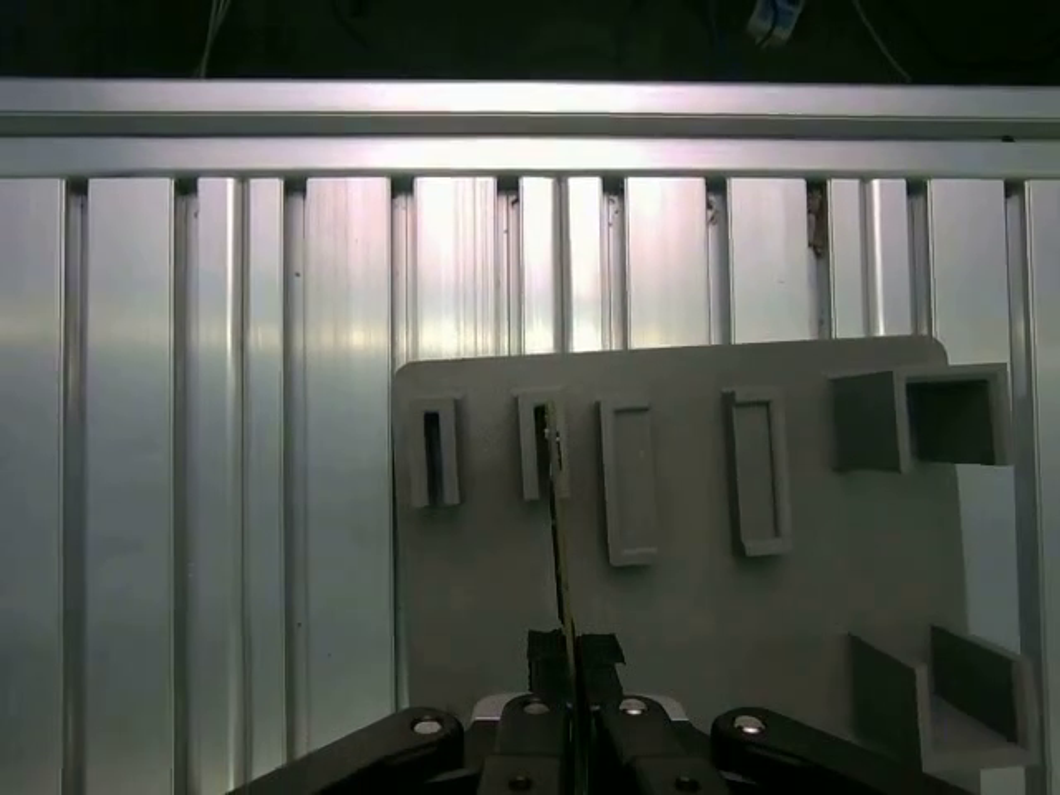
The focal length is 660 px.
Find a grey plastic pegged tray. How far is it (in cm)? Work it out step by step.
Position in the image: (764, 514)
Endpoints: (400, 578), (961, 552)
Size in the image = √((961 - 400)² + (578 - 552)²) = 562 px
Actual size ≈ 20.7 cm
Depth = focal length × actual size / size in the image = 660 × 20.7 / 562 = 24.3 cm
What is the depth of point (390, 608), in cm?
23.8
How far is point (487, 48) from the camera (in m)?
1.083
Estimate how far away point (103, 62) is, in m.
1.062
